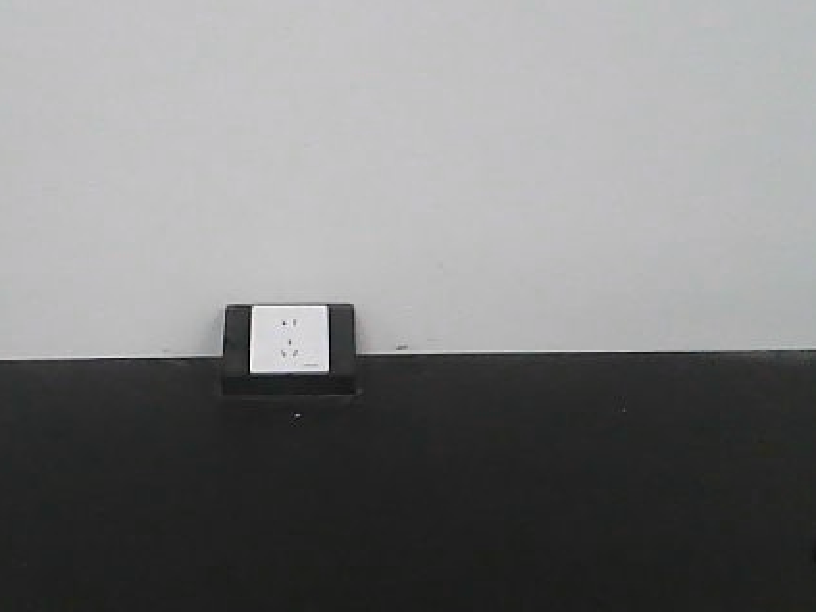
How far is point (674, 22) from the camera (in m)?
0.973
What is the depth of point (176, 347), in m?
1.099
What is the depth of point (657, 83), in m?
1.001
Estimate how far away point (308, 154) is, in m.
1.014
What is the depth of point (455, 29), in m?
0.965
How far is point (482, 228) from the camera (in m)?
1.051
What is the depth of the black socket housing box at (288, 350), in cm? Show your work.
Physical size ≈ 14.8 cm
Edge pixels: (222, 350), (355, 350)
Size in the image = 355 - 222 = 133 px
Focal length ≈ 950 px
Distance from the camera = focal length × physical size / size in the image = 950 × 14.8 / 133 = 105.7 cm
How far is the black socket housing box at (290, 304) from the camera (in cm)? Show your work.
Physical size ≈ 14.5 cm
Edge pixels: (226, 305), (353, 303)
Size in the image = √((353 - 226)² + (305 - 303)²) = 127 px
Distance from the camera = focal length × physical size / size in the image = 950 × 14.5 / 127 = 108.5 cm
